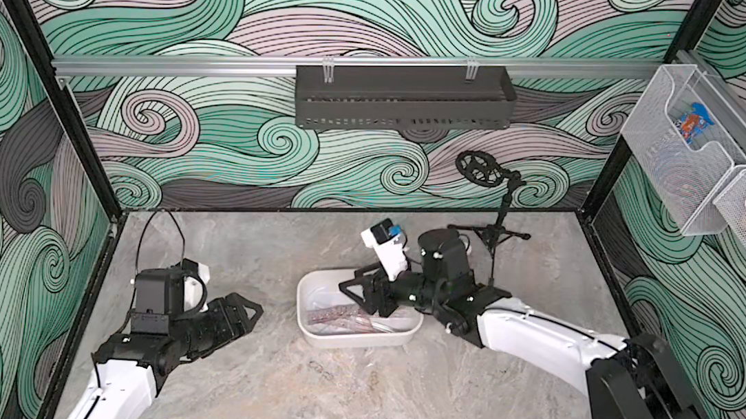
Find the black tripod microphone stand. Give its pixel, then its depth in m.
(484, 169), 0.984 m
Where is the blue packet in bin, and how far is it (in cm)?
(691, 126), 85.7 cm
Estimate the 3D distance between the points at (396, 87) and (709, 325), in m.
0.71
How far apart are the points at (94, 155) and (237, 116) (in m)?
0.34
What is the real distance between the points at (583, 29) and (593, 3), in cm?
4.7
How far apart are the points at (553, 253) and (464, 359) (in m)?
0.37
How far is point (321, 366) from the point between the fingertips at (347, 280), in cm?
20.3
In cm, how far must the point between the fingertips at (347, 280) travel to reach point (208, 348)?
26.3
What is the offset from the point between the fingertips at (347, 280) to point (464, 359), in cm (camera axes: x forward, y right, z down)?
10.8, 23.3, 16.1
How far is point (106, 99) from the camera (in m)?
1.05
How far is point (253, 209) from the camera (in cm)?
125.9
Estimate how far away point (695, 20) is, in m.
0.89
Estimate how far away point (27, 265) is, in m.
0.93
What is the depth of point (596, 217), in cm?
126.1
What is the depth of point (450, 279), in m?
0.70
